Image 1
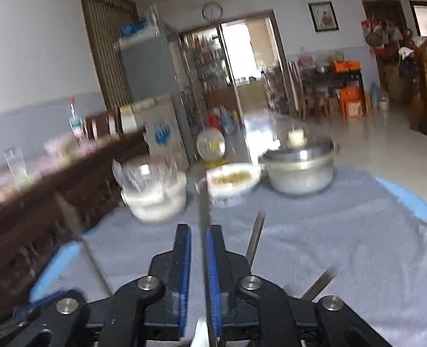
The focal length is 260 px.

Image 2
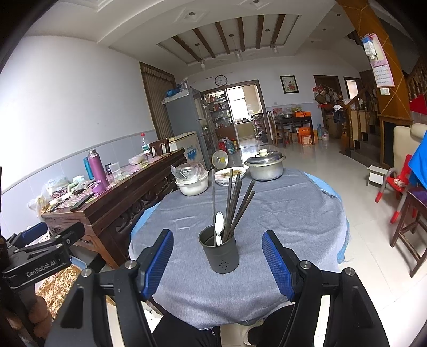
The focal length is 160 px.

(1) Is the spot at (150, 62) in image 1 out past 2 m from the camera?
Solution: yes
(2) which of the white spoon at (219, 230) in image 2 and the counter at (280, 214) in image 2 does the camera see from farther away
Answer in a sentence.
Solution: I'd go with the counter.
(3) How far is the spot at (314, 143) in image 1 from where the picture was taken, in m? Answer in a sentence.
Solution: The depth is 0.63 m.
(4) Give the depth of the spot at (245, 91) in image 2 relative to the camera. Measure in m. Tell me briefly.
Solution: Looks like 4.29 m.
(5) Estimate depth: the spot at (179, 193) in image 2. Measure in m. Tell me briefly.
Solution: 0.92 m.
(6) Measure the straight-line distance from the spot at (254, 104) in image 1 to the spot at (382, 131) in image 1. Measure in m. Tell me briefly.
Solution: Around 2.67 m, point to point.
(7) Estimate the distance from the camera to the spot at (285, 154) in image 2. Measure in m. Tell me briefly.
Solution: Roughly 3.28 m from the viewpoint.
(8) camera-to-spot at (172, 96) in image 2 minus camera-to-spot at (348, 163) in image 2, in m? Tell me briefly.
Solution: 0.86 m more distance.
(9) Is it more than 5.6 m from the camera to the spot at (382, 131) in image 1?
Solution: no
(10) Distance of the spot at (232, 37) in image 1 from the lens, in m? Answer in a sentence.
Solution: It's roughly 4.44 m from the lens.
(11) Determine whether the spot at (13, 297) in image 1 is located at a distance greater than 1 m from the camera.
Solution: no
